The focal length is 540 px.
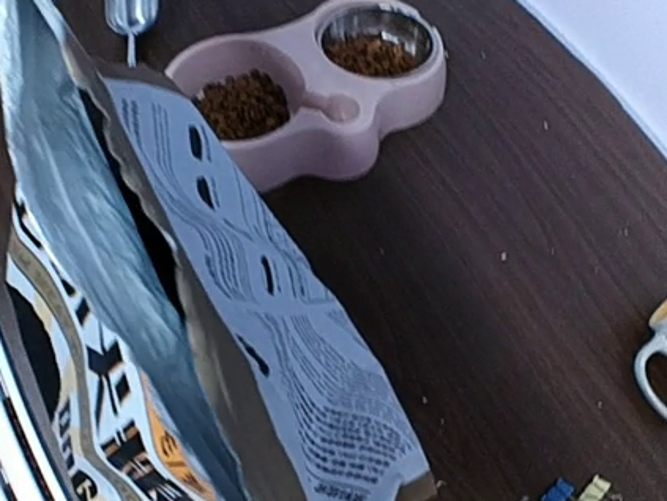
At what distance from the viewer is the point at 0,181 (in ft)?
1.432

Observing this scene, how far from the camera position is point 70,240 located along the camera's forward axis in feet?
0.422

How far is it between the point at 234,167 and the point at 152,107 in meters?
0.061

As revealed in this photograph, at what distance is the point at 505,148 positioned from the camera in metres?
0.520

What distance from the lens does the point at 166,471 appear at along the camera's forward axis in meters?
0.162

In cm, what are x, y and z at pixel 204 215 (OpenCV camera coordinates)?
(-5.8, -1.6, 23.7)

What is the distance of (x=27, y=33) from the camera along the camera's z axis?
0.135 m

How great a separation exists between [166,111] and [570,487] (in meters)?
0.395

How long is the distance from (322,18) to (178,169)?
330 mm

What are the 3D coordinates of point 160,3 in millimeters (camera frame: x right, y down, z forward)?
(-201, -287, 556)

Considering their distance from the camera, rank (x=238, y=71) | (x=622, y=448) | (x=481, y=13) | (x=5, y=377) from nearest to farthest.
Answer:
(x=5, y=377) → (x=622, y=448) → (x=238, y=71) → (x=481, y=13)

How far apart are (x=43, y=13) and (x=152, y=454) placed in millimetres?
146

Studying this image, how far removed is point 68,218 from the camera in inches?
5.13

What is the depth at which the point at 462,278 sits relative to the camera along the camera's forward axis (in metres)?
0.452

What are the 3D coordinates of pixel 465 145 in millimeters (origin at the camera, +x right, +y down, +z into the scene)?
(132, -104, 515)

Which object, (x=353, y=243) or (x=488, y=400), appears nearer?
(x=488, y=400)

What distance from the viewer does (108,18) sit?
494 mm

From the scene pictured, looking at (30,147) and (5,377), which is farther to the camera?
(5,377)

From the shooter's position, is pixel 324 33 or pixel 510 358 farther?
pixel 324 33

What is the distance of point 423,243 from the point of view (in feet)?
1.513

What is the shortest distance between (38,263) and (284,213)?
0.254m

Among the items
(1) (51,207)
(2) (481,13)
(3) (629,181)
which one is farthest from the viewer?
(2) (481,13)

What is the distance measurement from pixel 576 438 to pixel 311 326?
28.8cm
